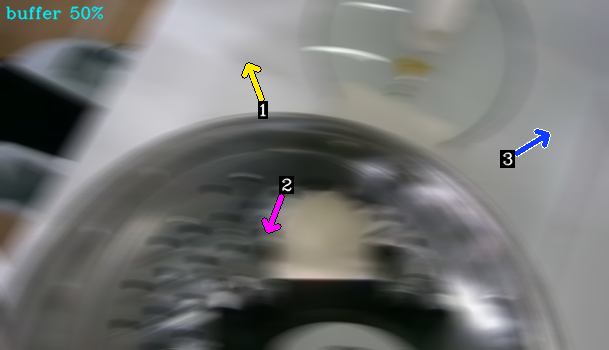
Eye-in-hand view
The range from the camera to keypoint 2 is 238 mm.
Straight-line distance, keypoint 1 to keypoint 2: 260 mm.
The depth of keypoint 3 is 413 mm.
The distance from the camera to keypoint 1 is 412 mm.
